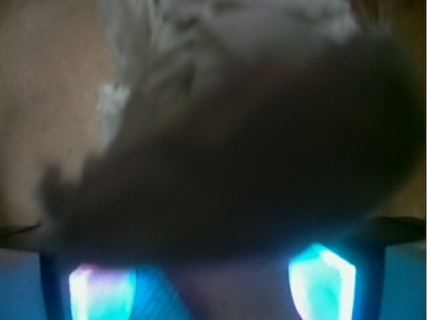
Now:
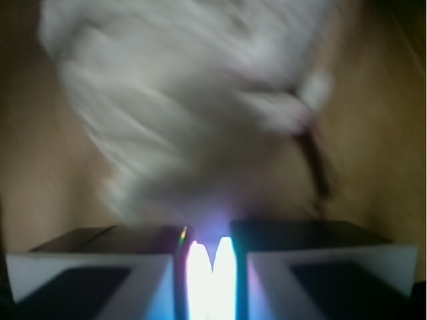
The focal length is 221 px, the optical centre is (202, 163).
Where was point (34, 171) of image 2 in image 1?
out of view
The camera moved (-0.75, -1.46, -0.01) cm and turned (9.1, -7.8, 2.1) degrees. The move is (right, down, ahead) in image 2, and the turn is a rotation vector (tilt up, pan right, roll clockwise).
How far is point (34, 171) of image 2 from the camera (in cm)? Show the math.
In image 1: out of view, so can't triangulate
Estimated depth ≈ 6.5 cm
